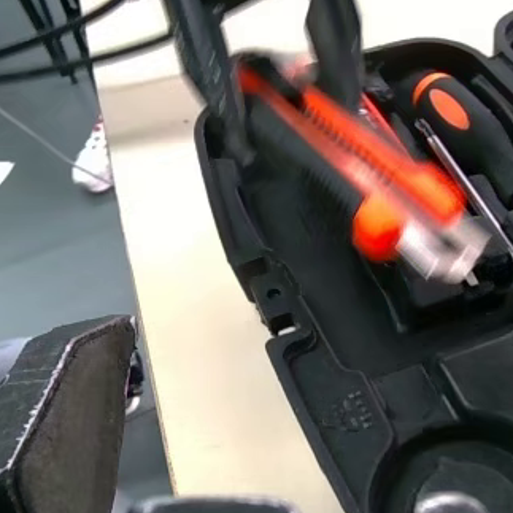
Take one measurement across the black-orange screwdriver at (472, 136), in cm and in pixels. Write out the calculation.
Actual size ≈ 2.4 cm
Endpoints: (454, 157), (493, 115)
Size in pixels = √((493 - 454)² + (157 - 115)²) = 57 px
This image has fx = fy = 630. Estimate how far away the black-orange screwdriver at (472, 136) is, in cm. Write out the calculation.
Distance from the camera = focal length × actual size / size in pixels = 630 × 2.4 / 57 = 26.5 cm
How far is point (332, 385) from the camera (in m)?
0.20
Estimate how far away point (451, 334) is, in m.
0.23
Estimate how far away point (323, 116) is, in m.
0.21
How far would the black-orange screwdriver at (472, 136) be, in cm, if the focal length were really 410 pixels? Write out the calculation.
Distance from the camera = focal length × actual size / size in pixels = 410 × 2.4 / 57 = 17.3 cm
